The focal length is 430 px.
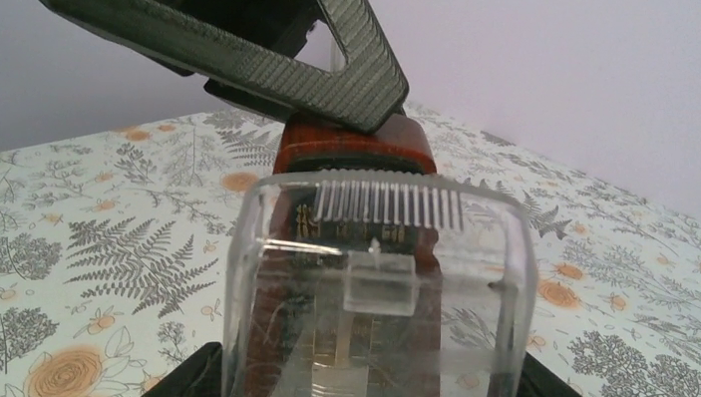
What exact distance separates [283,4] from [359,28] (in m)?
0.057

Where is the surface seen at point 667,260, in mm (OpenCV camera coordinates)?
(309, 61, 407)

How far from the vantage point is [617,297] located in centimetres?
35.7

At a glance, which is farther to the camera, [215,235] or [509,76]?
[509,76]

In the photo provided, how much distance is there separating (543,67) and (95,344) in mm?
573

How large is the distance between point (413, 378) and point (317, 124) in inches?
2.57

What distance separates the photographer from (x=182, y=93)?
0.646 m

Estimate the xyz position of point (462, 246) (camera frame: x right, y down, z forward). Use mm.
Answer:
(17, 7, 64)

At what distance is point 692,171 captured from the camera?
18.53 inches

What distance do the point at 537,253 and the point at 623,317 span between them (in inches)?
3.50

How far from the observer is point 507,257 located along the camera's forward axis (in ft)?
0.206

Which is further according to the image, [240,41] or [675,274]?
[675,274]

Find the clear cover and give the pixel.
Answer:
[379,314]

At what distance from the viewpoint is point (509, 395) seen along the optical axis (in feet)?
0.218

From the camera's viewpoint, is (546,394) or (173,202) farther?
(173,202)

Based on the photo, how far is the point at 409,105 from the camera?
0.727m

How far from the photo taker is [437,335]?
65mm

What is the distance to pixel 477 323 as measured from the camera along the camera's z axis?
0.064 m
